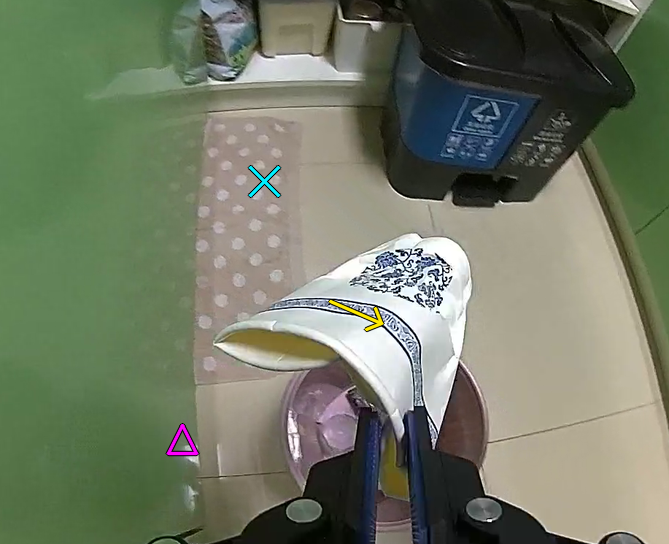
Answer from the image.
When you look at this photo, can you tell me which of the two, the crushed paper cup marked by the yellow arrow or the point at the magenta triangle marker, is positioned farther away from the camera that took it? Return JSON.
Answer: {"result": "point at the magenta triangle marker"}
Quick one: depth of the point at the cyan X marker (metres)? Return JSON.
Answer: {"result_m": 0.901}
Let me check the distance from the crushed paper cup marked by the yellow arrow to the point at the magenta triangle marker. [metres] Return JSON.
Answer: {"result_m": 0.510}
